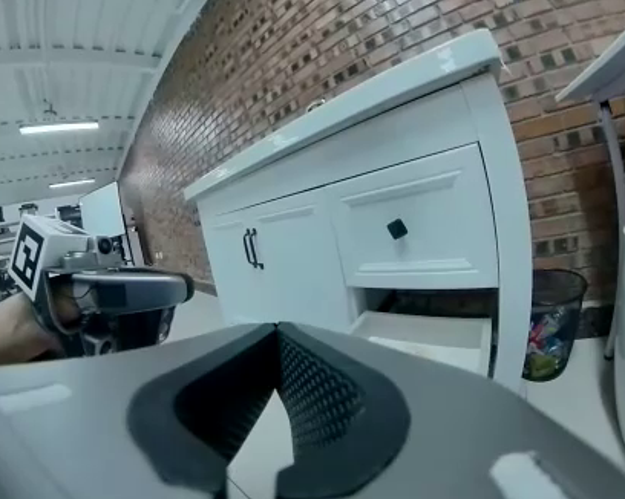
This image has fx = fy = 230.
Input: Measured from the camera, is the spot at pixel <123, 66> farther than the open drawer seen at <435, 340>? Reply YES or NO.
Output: YES.
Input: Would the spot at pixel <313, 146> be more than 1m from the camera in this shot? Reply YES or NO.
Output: NO.
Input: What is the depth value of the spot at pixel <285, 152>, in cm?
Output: About 48.4cm.
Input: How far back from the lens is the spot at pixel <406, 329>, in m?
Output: About 0.471m.
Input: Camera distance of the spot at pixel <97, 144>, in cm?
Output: About 268.8cm.
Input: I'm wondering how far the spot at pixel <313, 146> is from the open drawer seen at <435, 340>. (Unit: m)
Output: About 0.464m.
